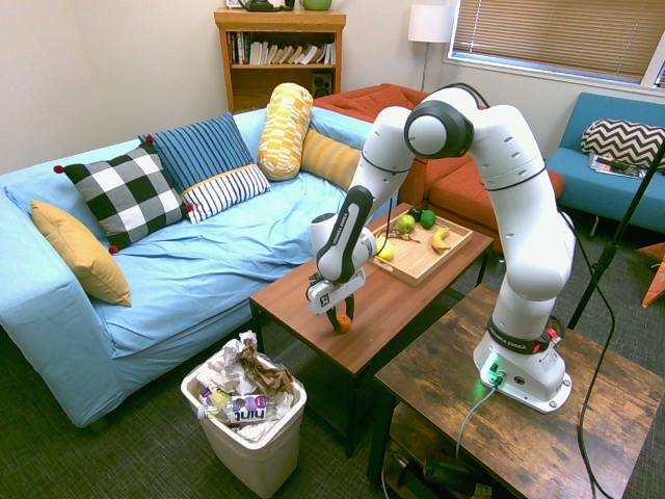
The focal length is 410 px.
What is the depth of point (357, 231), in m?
0.915
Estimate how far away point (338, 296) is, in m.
1.155
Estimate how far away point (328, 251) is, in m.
0.964
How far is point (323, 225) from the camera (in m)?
1.050
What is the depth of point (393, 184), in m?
0.891
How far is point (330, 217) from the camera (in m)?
1.059
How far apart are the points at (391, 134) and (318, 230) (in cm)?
32.8
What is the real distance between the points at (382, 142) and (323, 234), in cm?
30.4
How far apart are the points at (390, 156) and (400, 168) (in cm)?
3.8
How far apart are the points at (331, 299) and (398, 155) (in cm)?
46.2
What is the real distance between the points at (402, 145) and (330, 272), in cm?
33.3
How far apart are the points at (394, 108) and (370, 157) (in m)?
0.108
